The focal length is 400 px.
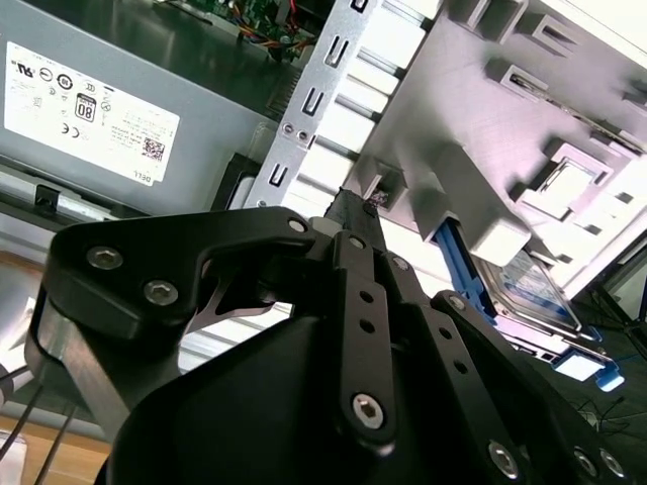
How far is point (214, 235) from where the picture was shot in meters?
0.10

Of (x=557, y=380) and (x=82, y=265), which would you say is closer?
(x=82, y=265)

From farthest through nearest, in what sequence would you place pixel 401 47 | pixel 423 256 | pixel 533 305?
1. pixel 423 256
2. pixel 401 47
3. pixel 533 305

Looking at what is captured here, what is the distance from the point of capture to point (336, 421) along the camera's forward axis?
0.06m

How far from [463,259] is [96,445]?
3.171 ft

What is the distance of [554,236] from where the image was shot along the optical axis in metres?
0.40

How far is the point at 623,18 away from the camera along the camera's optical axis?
297 millimetres

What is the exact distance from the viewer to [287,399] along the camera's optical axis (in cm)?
6.8

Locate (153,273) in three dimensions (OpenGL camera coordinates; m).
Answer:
(-0.032, -0.006, -0.076)

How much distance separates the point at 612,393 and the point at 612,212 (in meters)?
1.83

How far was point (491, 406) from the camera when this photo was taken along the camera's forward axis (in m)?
0.08

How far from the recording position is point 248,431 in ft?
0.20

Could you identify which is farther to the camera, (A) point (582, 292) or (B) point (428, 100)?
(A) point (582, 292)

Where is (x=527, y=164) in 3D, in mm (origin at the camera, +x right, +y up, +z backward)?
(183, 68, -354)

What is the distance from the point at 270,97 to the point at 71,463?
102.8cm

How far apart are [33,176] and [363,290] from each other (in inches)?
7.67

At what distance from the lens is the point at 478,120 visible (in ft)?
1.10

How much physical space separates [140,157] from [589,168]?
1.168ft

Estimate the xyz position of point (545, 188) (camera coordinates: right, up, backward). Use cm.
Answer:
(19.9, 4.6, -35.4)

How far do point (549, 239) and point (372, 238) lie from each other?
0.34 meters

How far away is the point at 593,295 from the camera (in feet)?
4.28

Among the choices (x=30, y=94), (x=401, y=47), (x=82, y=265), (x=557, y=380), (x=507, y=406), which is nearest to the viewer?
(x=82, y=265)

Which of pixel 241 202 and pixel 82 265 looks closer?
pixel 82 265
